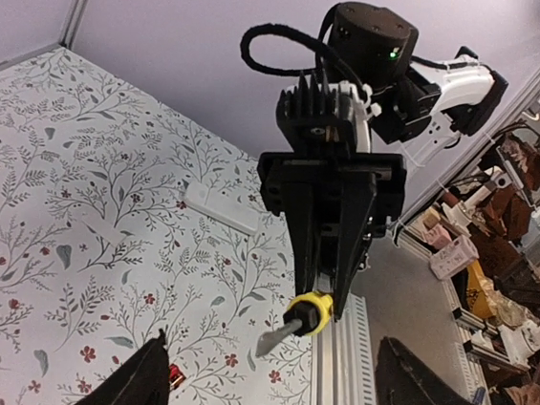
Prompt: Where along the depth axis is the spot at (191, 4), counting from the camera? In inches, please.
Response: 23.6 inches

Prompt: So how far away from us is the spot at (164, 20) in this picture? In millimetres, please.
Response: 622 millimetres

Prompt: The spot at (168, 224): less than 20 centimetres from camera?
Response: no

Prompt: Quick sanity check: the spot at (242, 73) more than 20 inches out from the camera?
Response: yes

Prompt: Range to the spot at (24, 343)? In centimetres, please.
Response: 23.4 centimetres

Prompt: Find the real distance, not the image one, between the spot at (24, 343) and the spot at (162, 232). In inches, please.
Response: 9.6 inches

